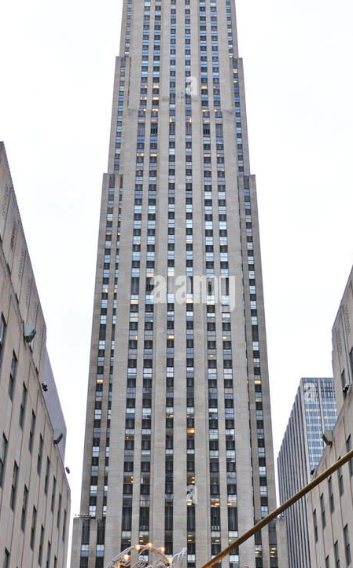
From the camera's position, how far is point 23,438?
42055 millimetres

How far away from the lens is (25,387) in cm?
4302

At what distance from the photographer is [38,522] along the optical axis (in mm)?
46596

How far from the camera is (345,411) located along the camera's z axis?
48.3 metres

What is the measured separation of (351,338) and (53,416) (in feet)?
120

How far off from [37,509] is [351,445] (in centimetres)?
1935

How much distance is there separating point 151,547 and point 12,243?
99.1 ft

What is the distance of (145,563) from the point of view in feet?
47.3

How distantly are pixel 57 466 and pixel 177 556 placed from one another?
1597 inches

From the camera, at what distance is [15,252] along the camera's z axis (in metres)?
42.6

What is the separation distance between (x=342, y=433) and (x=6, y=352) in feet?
75.5

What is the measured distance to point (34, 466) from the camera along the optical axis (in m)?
45.2

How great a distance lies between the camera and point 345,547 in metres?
46.0

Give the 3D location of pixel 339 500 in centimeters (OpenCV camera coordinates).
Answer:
(1022, 1363, 4766)

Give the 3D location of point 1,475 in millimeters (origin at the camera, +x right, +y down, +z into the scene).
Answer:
(-8512, 9321, 37252)

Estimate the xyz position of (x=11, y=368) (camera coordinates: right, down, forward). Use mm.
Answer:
(-8446, 4363, 39568)

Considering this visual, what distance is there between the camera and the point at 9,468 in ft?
127
